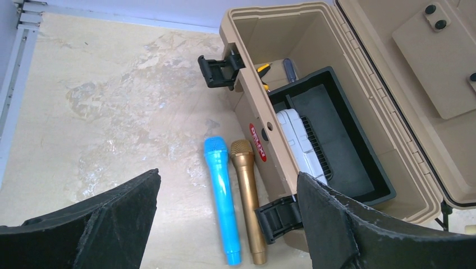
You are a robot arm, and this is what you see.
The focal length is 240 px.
Operator: What's the camera's distance to the blue microphone seen at [215, 145]?
a. 18 in
b. 38 in
Robot: a
Operator: How far are the fingers' ends from the gold microphone seen at [242, 149]?
a. 6 in
b. 18 in
c. 13 in
d. 9 in
Robot: c
